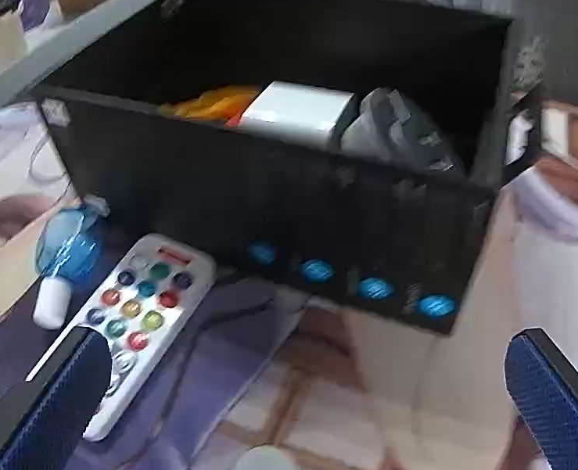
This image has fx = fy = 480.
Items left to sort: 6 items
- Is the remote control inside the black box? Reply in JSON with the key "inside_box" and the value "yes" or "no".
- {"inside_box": "no"}
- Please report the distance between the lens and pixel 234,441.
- About 14.7 cm
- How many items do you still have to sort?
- I still have 6 items to sort.
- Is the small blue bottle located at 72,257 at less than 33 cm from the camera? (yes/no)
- Yes
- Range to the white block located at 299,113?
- About 20.9 cm
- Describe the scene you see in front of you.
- A black open box holding a white block-shaped item, a grey object and something orange stands on a patterned cloth. Beside it lie a white remote with colourful buttons and a small translucent blue bottle with a white end. The dark tips of your gripper show at the left and right edges.
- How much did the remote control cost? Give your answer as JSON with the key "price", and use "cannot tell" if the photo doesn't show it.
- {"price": "cannot tell"}
